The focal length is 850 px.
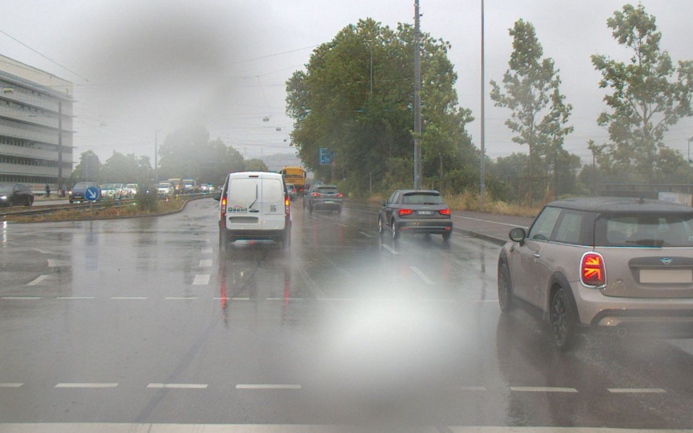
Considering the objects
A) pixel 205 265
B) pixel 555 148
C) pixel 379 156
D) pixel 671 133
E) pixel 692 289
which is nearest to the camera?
pixel 692 289

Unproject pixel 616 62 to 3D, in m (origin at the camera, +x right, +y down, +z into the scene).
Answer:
(8.46, -4.59, 26.35)

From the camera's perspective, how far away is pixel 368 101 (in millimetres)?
63265

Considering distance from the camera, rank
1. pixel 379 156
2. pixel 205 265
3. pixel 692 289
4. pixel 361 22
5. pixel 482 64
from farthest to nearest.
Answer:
1. pixel 361 22
2. pixel 379 156
3. pixel 482 64
4. pixel 205 265
5. pixel 692 289

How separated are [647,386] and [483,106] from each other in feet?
110

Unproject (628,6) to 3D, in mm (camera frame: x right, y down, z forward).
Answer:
(8989, -6371, 26768)

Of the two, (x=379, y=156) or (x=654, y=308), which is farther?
(x=379, y=156)

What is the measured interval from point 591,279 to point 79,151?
29.7m

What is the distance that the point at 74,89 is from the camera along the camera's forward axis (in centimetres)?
3394

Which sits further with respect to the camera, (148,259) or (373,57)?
(373,57)

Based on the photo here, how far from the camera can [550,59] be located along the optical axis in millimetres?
36689

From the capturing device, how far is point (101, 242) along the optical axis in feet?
113

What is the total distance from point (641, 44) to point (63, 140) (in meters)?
22.1

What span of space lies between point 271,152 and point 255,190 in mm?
931

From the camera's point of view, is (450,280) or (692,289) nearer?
(692,289)

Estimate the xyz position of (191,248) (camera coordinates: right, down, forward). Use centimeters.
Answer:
(-359, 70, 1960)

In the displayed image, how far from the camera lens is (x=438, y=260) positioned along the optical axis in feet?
76.5

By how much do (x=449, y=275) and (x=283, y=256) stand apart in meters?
6.58

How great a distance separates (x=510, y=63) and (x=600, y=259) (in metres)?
31.2

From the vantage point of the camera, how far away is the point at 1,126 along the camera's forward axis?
32875 mm

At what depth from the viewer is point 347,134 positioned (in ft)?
212

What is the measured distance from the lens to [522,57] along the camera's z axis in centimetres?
3639

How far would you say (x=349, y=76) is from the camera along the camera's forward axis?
6697 cm
